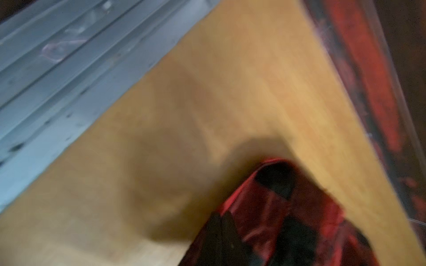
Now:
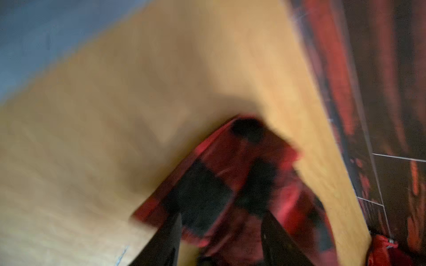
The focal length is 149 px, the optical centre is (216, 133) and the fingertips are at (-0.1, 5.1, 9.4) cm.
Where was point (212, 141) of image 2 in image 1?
[234, 199]
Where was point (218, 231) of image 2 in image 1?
out of view
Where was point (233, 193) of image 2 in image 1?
[263, 261]
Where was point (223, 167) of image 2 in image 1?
[249, 229]
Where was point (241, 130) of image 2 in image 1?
[265, 182]
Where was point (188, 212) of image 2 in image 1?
out of view
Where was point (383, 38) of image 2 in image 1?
out of view
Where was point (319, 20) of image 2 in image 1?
[348, 30]
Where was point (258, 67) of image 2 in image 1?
[280, 98]
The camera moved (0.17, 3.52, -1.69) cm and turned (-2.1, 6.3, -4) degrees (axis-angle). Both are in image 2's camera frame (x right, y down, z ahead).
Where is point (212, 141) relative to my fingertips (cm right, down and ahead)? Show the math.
Same point in image 1: (234, 199)
Lens distortion: small
Without the rotation = (234, 199) rotated by (2.1, -6.3, 4) degrees = (213, 193)
Parallax in y = 193 − 141 = 52 px
Pixels from centre = 193 − 133 = 60 px
Depth = (focal length × move down − pixels from centre × move ahead) / parallax = (149 × 3.52 − 60 × (-1.69)) / 52 = (524.48 − (-101.4)) / 52 = 625.88 / 52 = 12.0 cm
Right of the camera = (x − centre x) × depth / focal length = (212 − 216) × 12.0 / 149 = -0.3 cm
Down from the camera = (y − centre y) × depth / focal length = (141 − 133) × 12.0 / 149 = 0.6 cm
From the fingertips = (right, down, depth) − fingertips = (-0.3, 0.6, 12.0) − (-0.1, 5.1, 9.4) = (-0.2, -4.5, 2.6) cm
Between the fingers? no
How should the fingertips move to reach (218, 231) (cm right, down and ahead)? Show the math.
Same point in image 1: out of view, so can't triangulate
Depth by eye ≈ 10.9 cm
Right of the camera ≈ 0.2 cm
Down from the camera ≈ 6.7 cm
From the fingertips = (right, down, depth) − fingertips = (0.2, 6.7, 10.9) − (-0.1, 5.1, 9.4) = (0.3, 1.6, 1.5) cm
Between the fingers? no
